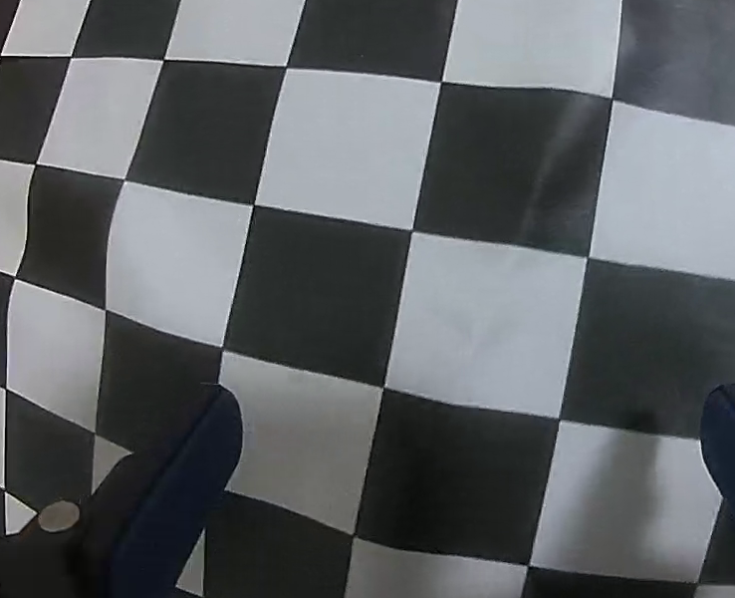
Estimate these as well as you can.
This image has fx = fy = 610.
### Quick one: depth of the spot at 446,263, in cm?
15.1 cm

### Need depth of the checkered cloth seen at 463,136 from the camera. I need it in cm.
15.1 cm

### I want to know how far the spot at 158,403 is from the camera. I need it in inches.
6.8 in

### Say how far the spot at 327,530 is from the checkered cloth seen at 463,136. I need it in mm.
110 mm

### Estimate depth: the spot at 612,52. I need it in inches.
5.5 in

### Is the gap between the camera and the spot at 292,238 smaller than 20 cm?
Yes

